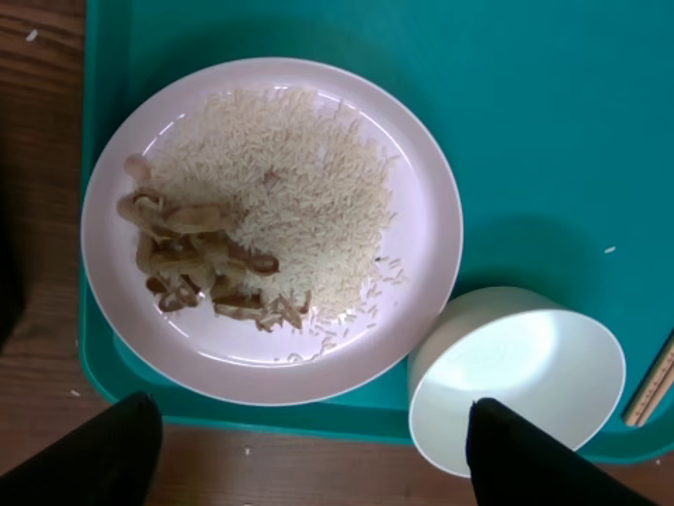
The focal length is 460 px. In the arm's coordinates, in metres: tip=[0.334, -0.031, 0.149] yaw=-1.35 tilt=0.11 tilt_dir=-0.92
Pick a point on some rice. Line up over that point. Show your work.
Rice: at (268, 153)
Spot straight below the gripper: (285, 212)
Error right in the image ≈ -0.007 m
Error up in the image ≈ 0.027 m
Image right, in the arm's axes = (cos(yaw), sin(yaw)) = (cos(-1.35), sin(-1.35)) = (0.219, -0.976)
Image up, in the arm's axes = (-sin(yaw), cos(yaw)) = (0.976, 0.219)
Move = error right × image right + error up × image up = -0.007 × (0.219, -0.976) + 0.027 × (0.976, 0.219) = (0.025, 0.013) m
New position = tip + move = (0.334, -0.031) + (0.025, 0.013) = (0.359, -0.018) m
Distance to move = √(0.025² + 0.013²) = 0.028 m
Already lined up (within 0.02 m)? 0.028 ≥ 0.02, so no
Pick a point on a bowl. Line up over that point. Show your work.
Bowl: at (516, 350)
Spot straight below the gripper: (285, 212)
Error right in the image ≈ 0.142 m
Error up in the image ≈ -0.098 m
Image right, in the arm's axes = (cos(yaw), sin(yaw)) = (cos(-1.35), sin(-1.35)) = (0.219, -0.976)
Image up, in the arm's axes = (-sin(yaw), cos(yaw)) = (0.976, 0.219)
Move = error right × image right + error up × image up = 0.142 × (0.219, -0.976) + (-0.098) × (0.976, 0.219) = (-0.065, -0.160) m
New position = tip + move = (0.334, -0.031) + (-0.065, -0.160) = (0.269, -0.191) m
Distance to move = √((-0.065)² + (-0.160)²) = 0.173 m
Already lined up (within 0.02 m)? 0.173 ≥ 0.02, so no
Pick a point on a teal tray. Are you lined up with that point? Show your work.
Teal tray: at (587, 100)
Spot straight below the gripper: (285, 212)
Error right in the image ≈ 0.153 m
Error up in the image ≈ 0.051 m
Image right, in the arm's axes = (cos(yaw), sin(yaw)) = (cos(-1.35), sin(-1.35)) = (0.219, -0.976)
Image up, in the arm's axes = (-sin(yaw), cos(yaw)) = (0.976, 0.219)
Move = error right × image right + error up × image up = 0.153 × (0.219, -0.976) + 0.051 × (0.976, 0.219) = (0.083, -0.138) m
New position = tip + move = (0.334, -0.031) + (0.083, -0.138) = (0.417, -0.169) m
Distance to move = √(0.083² + (-0.138)²) = 0.161 m
Lined up (within 0.02 m)? 0.161 ≥ 0.02, so no
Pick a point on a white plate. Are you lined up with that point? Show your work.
White plate: at (235, 363)
Spot straight below the gripper: (285, 212)
Error right in the image ≈ -0.031 m
Error up in the image ≈ -0.093 m
Image right, in the arm's axes = (cos(yaw), sin(yaw)) = (cos(-1.35), sin(-1.35)) = (0.219, -0.976)
Image up, in the arm's axes = (-sin(yaw), cos(yaw)) = (0.976, 0.219)
Move = error right × image right + error up × image up = -0.031 × (0.219, -0.976) + (-0.093) × (0.976, 0.219) = (-0.098, 0.010) m
New position = tip + move = (0.334, -0.031) + (-0.098, 0.010) = (0.236, -0.021) m
Distance to move = √((-0.098)² + 0.010²) = 0.099 m
Lined up (within 0.02 m)? 0.099 ≥ 0.02, so no
